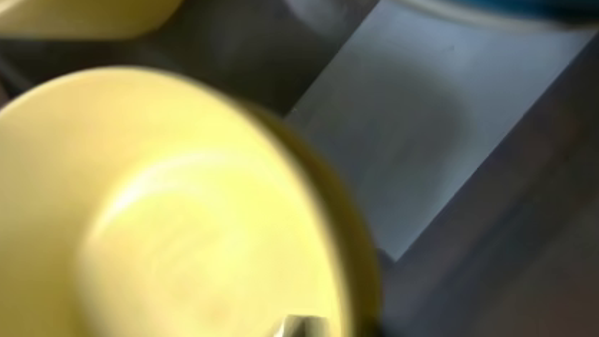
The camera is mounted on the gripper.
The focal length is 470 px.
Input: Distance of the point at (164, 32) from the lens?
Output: Approx. 18.6 centimeters
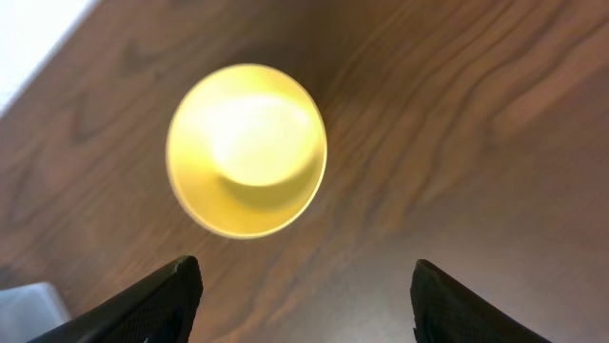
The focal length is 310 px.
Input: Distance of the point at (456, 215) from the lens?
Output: Approx. 21.5 centimeters
